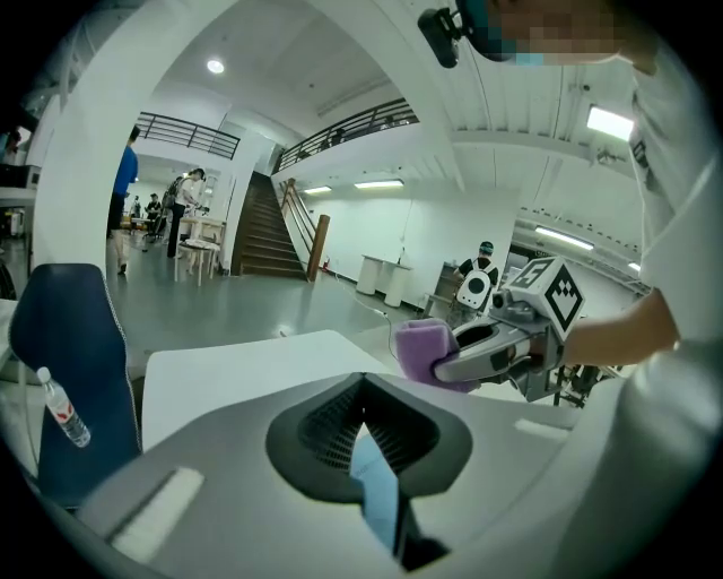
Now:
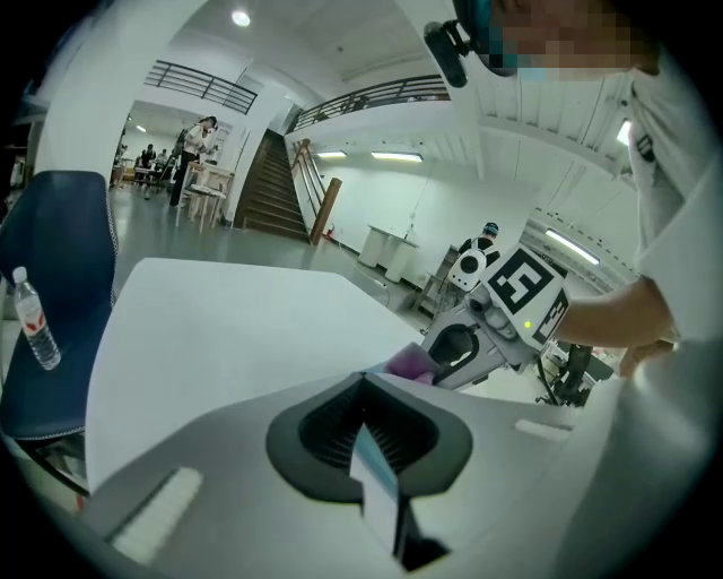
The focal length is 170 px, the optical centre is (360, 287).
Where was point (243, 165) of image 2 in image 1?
[234, 212]
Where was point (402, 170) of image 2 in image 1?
[386, 196]
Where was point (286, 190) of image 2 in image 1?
[278, 230]
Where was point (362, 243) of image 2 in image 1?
[358, 273]
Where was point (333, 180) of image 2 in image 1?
[322, 216]
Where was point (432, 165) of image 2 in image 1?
[413, 187]
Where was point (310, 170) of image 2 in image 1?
[298, 208]
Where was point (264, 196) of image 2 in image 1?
[258, 239]
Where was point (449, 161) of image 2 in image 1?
[429, 180]
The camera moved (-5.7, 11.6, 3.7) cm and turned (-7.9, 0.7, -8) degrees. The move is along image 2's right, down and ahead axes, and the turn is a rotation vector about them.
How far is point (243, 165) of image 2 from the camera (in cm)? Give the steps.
Same point in image 1: (234, 212)
Lens distortion: too large to triangulate
Depth ~ 182.7 cm
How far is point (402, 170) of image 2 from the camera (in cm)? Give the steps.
Same point in image 1: (386, 196)
Lens distortion: too large to triangulate
Depth ~ 329.6 cm
